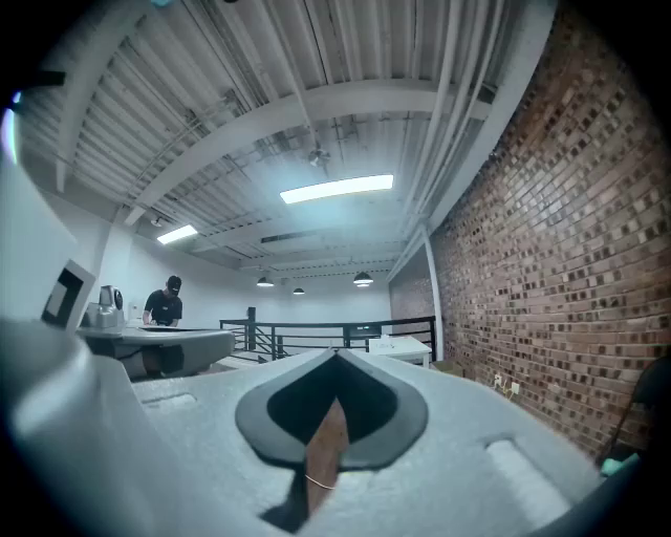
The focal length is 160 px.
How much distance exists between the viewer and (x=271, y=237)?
11.085ft

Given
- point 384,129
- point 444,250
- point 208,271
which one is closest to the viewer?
point 384,129

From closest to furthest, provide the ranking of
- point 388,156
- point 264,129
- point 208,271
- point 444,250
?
point 264,129 → point 388,156 → point 444,250 → point 208,271

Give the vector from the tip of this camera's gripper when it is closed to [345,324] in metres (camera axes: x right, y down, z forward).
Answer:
(0.143, 0.857, 2.477)

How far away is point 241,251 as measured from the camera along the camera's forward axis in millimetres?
4587

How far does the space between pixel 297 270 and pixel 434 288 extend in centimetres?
530.1

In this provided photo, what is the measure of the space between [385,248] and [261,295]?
506.8cm

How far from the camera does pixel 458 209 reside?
164.5cm

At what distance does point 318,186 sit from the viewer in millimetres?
1477

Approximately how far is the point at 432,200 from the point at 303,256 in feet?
12.166

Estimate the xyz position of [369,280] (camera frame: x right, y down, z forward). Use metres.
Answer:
(0.838, 0.265, 4.077)

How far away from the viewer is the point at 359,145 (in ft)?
5.222

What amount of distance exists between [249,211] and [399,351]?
10.743 ft

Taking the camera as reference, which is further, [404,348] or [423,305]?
[423,305]

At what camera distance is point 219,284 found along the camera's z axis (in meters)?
4.554

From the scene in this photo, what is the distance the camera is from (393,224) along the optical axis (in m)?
3.338

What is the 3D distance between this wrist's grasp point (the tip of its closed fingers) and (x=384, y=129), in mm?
2113

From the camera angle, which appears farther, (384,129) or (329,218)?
(329,218)

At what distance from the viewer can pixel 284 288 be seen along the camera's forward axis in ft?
23.730

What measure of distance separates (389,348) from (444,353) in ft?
4.700

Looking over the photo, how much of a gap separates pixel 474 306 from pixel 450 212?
128.2 centimetres

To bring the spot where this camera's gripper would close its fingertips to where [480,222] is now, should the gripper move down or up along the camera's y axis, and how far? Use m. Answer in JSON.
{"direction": "up", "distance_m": 0.549}

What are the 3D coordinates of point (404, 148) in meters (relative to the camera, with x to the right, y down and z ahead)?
(0.826, -1.511, 1.599)

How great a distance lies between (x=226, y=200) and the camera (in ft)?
7.593

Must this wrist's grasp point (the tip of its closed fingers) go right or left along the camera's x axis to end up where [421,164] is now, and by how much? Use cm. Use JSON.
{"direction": "right", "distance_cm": 89.5}

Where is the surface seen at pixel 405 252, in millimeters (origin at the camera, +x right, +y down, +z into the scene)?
(1761, -472, 3927)

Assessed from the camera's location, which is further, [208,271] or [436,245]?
[208,271]
